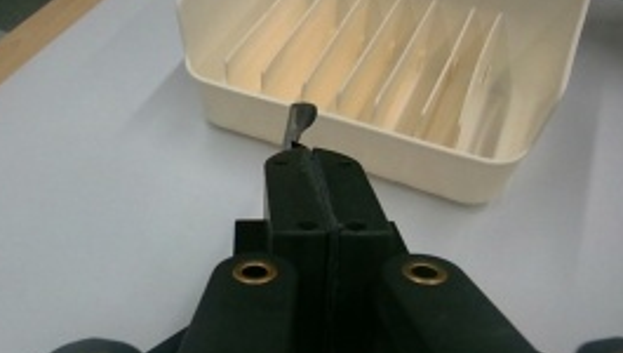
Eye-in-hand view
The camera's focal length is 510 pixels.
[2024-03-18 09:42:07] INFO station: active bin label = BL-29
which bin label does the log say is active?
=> bl-29
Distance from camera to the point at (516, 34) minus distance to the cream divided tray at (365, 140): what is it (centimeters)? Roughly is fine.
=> 6
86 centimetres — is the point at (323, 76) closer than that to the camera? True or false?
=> True.
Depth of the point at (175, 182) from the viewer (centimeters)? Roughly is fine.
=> 35
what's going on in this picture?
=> a black gripper is holding a small metallic object in front of a cream container with dividers on a pale surface.
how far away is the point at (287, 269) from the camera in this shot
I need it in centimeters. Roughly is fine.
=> 8
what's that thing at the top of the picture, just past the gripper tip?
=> it's a cream container with several thin dividers inside.
